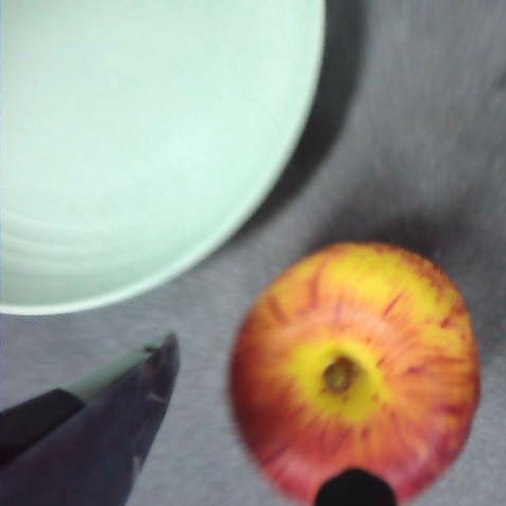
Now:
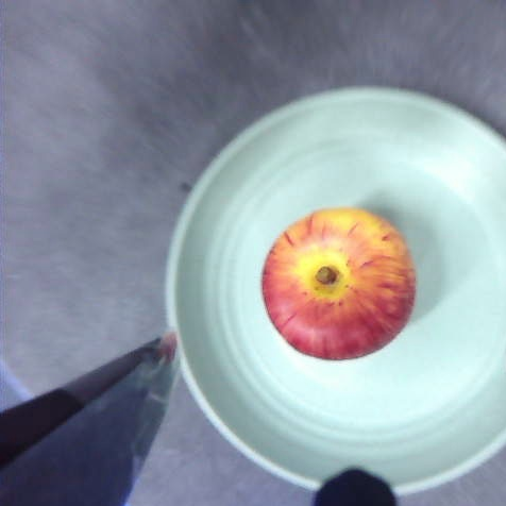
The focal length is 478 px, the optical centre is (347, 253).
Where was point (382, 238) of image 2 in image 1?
moved
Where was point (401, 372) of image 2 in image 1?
[143, 152]
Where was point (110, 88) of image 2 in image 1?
out of view
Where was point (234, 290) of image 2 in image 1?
out of view
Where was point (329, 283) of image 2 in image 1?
moved
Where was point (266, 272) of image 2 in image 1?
moved
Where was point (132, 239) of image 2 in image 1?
out of view
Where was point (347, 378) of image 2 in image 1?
[77, 181]
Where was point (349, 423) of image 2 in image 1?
[91, 237]
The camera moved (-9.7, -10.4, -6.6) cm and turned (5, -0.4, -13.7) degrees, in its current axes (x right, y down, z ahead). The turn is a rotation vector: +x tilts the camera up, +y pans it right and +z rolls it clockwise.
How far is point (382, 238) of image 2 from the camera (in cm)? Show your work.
In image 1: it moved, so can't triangulate
Estimated depth ≈ 19.4 cm
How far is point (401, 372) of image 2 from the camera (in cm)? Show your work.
In image 1: (143, 152)
Lens distortion: small
Without the rotation = (143, 152) rotated by (-5, 0.4, 13.7) degrees = (175, 151)
Parallax in x = 175 − 401 = -226 px
Pixels from centre = 175 − 347 = -172 px
Depth = (focal length × move right − pixels from centre × move ahead) / parallax = (478 × (-9.7) − (-172) × (-6.6)) / (-226) = (-4636.6 − 1135.2) / (-226) = -5771.8 / (-226) = 25.5 cm
